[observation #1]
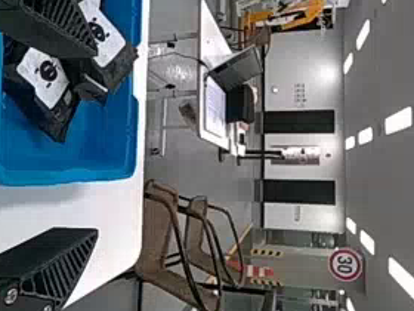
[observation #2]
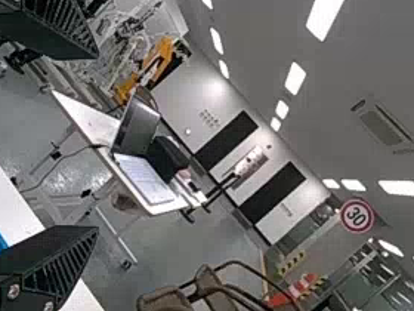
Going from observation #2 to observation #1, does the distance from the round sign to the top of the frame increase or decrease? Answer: Increase.
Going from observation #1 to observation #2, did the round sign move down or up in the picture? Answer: Up.
